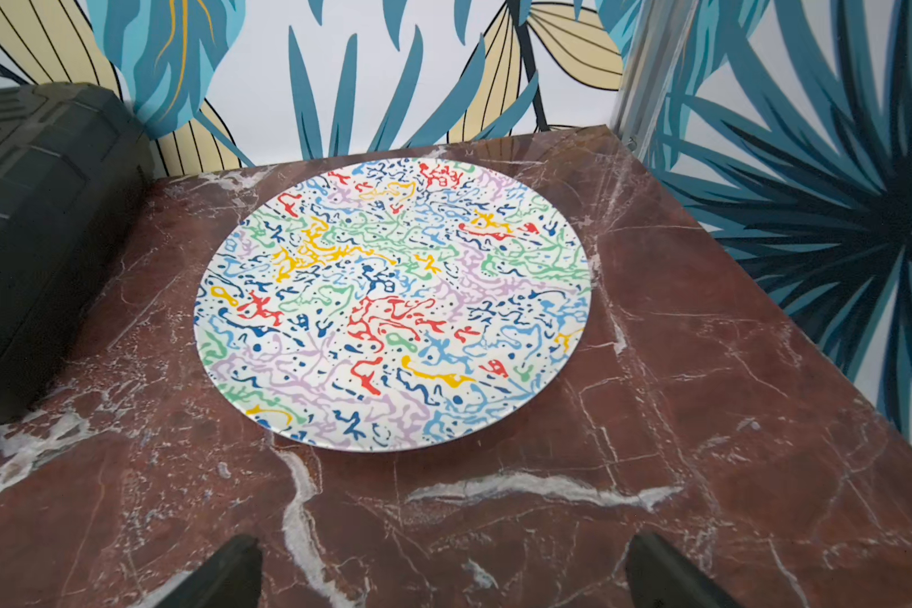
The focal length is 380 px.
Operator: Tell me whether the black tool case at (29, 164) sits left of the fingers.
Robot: yep
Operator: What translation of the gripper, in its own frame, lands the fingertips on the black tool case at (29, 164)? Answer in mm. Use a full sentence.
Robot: Measured from the fingertips in the end effector's frame, the black tool case at (29, 164) lies 259mm left, 69mm up and 191mm forward.
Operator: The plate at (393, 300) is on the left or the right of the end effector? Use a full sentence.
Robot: Horizontally, the plate at (393, 300) is offset from the gripper to the left.
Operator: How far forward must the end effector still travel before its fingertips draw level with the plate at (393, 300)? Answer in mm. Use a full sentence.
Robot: The remaining forward travel before the fingers are even with the plate at (393, 300) is 177mm.
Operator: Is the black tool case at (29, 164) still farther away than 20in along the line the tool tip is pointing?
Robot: nope
